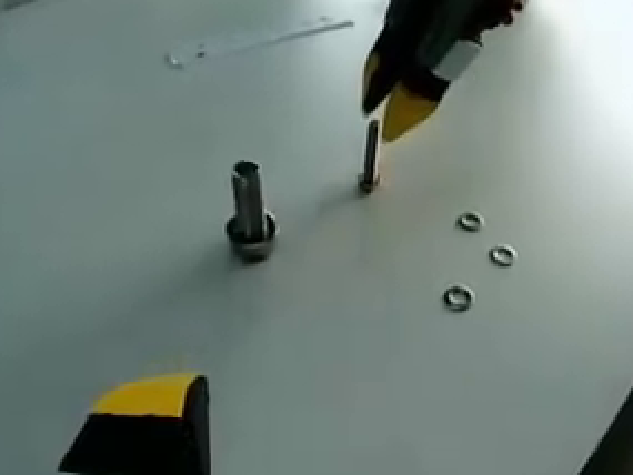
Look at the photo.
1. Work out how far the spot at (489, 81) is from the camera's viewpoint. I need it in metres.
0.546 metres
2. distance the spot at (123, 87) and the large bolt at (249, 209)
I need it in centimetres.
32.5 centimetres
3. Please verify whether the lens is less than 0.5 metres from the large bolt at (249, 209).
yes
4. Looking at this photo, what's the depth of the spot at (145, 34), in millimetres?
644 millimetres
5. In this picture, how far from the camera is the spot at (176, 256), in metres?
0.325 metres
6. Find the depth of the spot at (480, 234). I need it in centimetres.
34.3 centimetres
